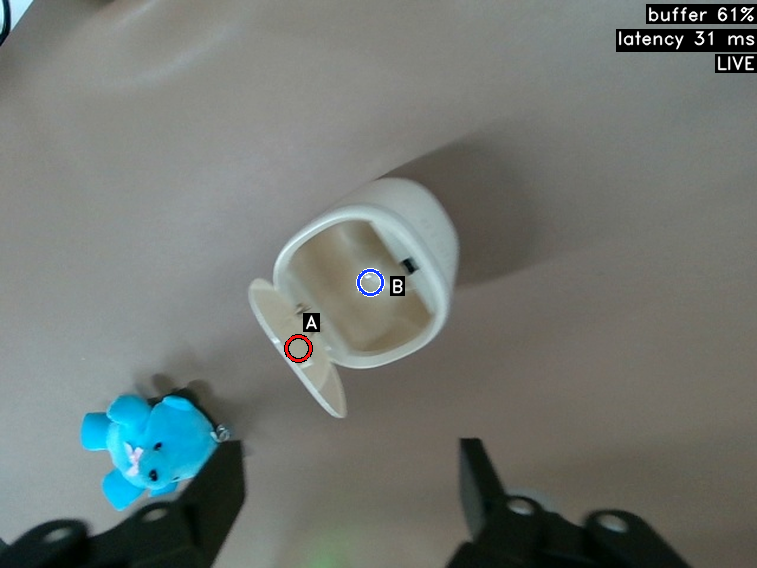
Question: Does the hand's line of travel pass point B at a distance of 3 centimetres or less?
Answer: yes

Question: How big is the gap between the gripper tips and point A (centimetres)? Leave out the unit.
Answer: 22.2

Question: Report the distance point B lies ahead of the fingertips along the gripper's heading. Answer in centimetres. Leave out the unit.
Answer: 30.1

